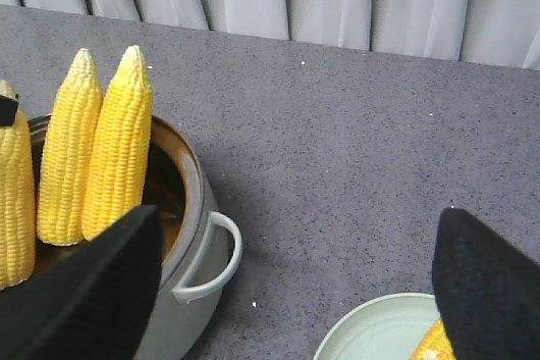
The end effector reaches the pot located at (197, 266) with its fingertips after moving 7.9 cm left, 17.2 cm down and 21.7 cm forward.
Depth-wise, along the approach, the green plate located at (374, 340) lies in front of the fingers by 23.9 cm.
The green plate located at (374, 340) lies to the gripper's right.
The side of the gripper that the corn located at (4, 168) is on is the left.
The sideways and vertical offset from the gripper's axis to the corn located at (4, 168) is 22.3 cm left and 10.1 cm down.
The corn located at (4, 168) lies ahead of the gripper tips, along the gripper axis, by 24.3 cm.
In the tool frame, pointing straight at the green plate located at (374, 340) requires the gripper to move down.
